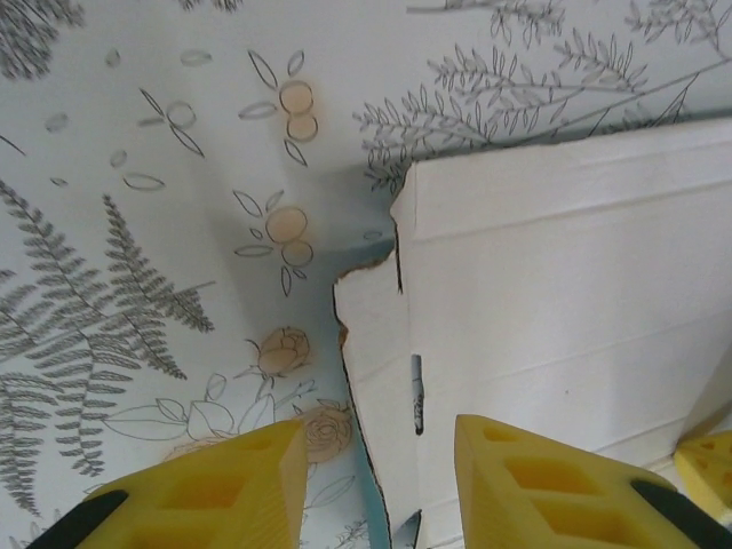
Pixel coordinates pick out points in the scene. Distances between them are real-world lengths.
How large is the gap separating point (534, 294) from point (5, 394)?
0.596 feet

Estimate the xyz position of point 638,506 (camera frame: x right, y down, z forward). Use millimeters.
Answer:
(35, 30, 58)

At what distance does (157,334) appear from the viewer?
138mm

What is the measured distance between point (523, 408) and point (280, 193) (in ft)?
0.466

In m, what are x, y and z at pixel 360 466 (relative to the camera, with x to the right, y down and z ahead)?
(-0.004, 0.078, 0.182)

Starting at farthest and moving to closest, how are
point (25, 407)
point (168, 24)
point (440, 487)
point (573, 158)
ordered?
point (440, 487) → point (573, 158) → point (25, 407) → point (168, 24)

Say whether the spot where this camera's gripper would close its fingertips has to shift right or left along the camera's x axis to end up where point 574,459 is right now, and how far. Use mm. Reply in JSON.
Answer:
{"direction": "right", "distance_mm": 31}

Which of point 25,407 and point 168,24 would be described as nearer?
point 168,24

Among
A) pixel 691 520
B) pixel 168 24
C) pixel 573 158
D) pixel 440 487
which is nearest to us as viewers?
pixel 691 520

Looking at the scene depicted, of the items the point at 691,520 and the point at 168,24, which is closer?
the point at 691,520

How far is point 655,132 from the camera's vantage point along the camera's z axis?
0.548 ft

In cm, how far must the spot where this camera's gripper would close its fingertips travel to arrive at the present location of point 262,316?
6.7

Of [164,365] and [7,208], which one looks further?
[164,365]

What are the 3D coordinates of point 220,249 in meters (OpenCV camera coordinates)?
(-0.045, -0.008, 0.135)

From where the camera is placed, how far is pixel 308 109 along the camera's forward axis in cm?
12.8

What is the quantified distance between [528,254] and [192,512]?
0.144m

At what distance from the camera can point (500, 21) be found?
0.445 ft

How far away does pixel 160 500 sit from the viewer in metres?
0.064

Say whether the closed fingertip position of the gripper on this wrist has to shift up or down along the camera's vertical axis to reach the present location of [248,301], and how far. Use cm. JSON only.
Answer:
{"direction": "up", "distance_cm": 2.6}

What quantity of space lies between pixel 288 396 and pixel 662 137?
171 millimetres

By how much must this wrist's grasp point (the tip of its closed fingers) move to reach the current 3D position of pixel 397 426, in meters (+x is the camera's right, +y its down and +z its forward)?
(0.009, 0.026, 0.083)

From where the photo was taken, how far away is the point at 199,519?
2.38 inches

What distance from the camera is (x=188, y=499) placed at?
7.2cm

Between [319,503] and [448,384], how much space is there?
7.2 centimetres

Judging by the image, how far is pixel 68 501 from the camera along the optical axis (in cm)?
14.9

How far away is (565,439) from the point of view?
0.703 feet

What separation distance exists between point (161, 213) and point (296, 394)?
0.252ft
